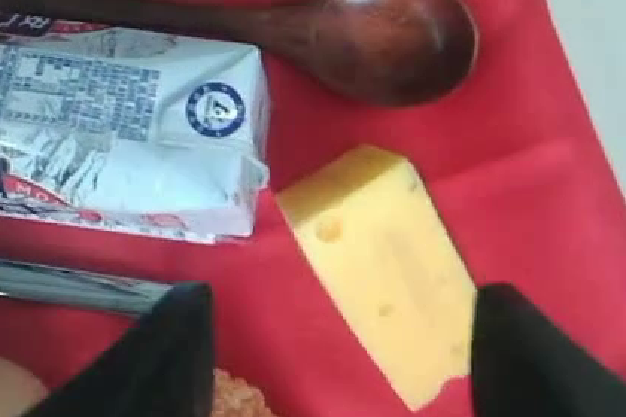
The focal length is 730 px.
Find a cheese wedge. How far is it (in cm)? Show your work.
Position in the image: (380, 265)
Opposite edges: (337, 308), (451, 241)
Apparent size = sqrt((451 - 337)^2 + (308 - 241)^2) = 132 px
Actual size: about 3.5 cm
Distance = focal length * actual size / apparent size = 730 * 3.5 / 132 = 19.4 cm
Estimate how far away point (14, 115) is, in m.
0.174
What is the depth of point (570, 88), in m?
0.220
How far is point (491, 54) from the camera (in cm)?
22.4
